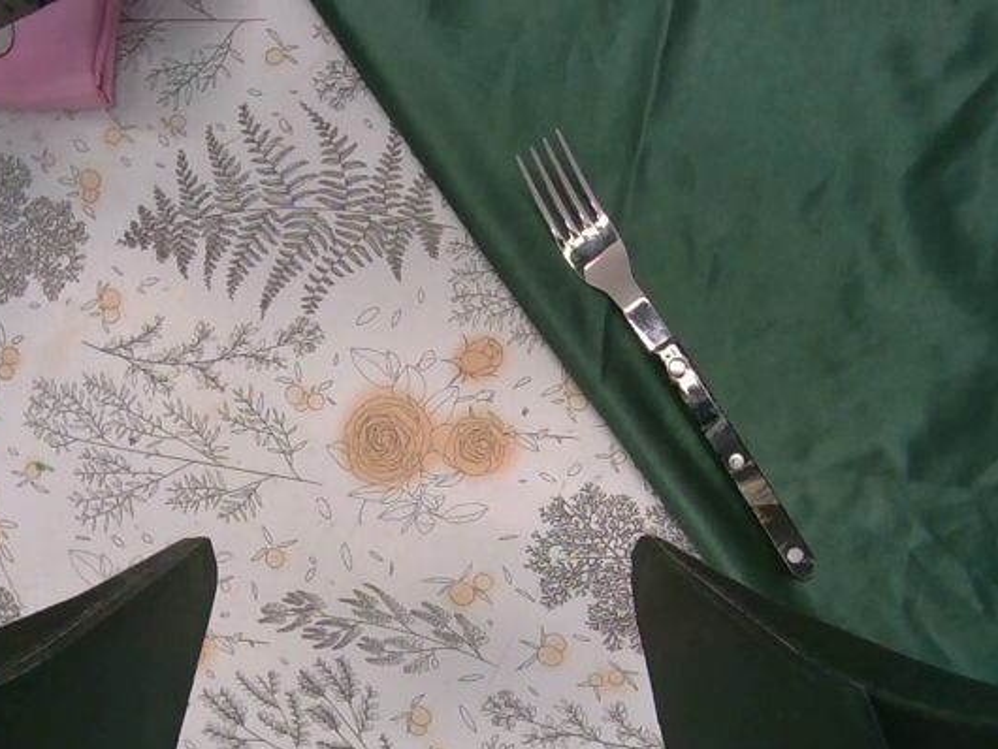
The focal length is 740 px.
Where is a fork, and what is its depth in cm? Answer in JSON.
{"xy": [588, 239], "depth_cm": 32.2}
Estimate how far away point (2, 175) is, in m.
0.367
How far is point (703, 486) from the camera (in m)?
0.314
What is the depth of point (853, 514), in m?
0.309
